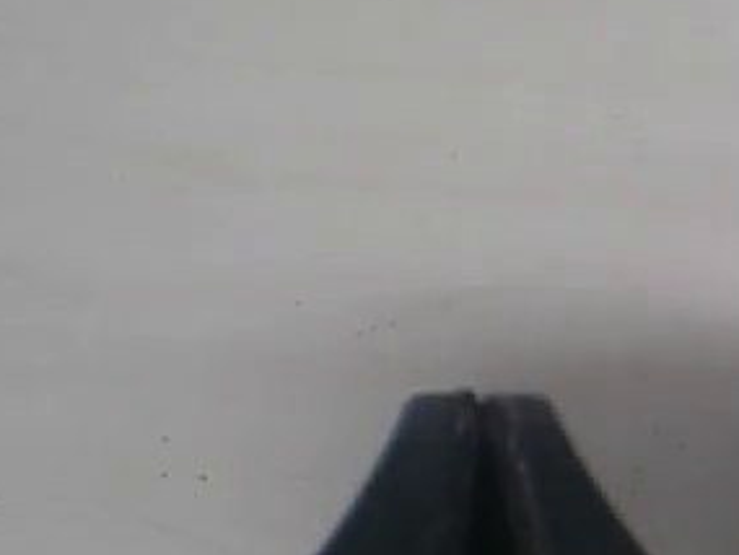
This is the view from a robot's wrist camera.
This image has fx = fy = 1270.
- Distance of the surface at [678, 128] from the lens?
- 0.468 m
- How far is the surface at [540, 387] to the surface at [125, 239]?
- 0.138 m
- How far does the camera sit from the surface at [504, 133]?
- 0.460 m
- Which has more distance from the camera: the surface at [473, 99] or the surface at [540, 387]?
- the surface at [473, 99]
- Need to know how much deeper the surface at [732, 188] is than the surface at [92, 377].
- 0.079 m
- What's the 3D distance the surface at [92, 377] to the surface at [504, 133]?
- 0.176 m
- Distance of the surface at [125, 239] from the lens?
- 0.407 m
